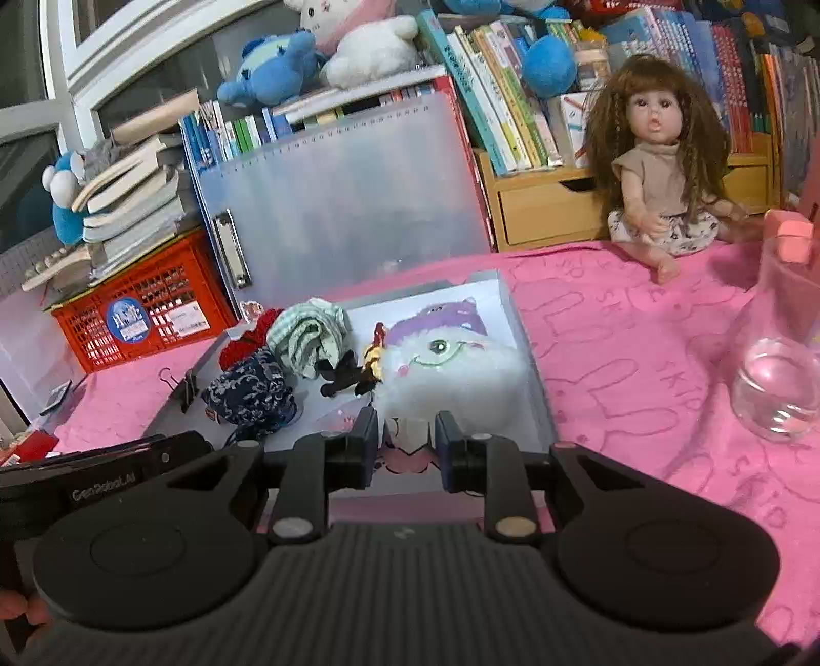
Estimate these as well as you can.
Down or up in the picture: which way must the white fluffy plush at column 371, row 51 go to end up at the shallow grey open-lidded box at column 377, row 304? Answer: down
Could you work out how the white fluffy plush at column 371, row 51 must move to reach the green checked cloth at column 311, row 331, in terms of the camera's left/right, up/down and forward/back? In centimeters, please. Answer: left 3.2 cm, down 36.3 cm, back 10.0 cm
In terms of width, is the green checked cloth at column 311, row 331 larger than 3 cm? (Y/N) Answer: Y
